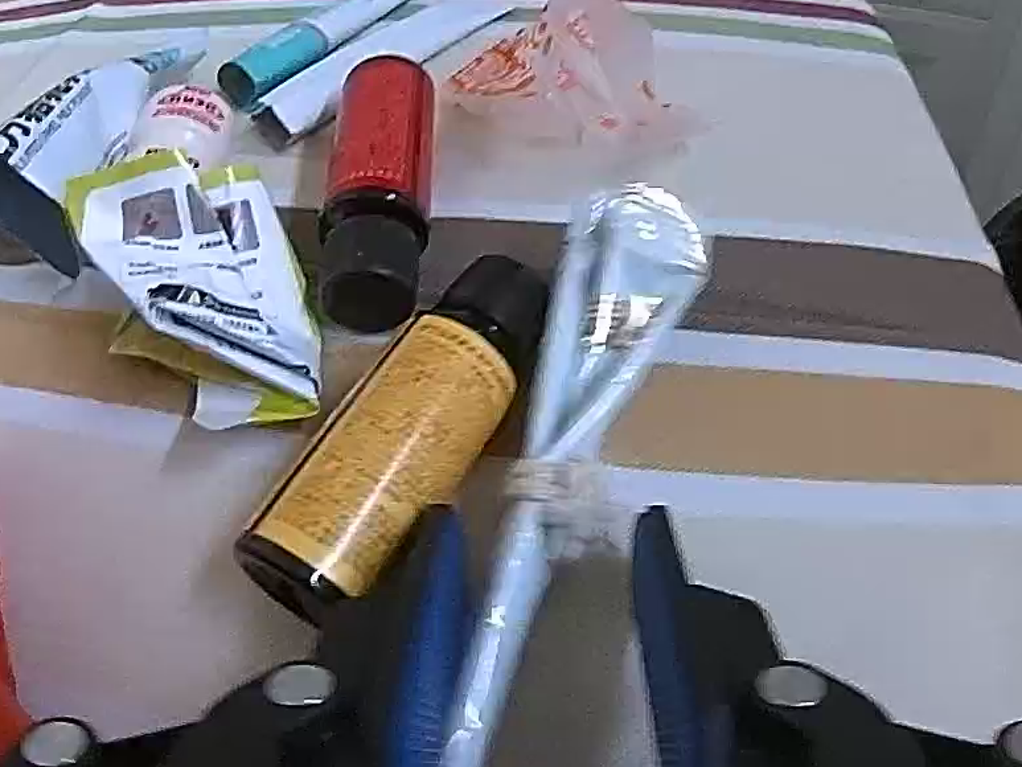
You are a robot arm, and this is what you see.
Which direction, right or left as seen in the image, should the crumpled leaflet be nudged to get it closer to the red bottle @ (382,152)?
right

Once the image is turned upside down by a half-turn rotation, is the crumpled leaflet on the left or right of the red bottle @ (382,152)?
right

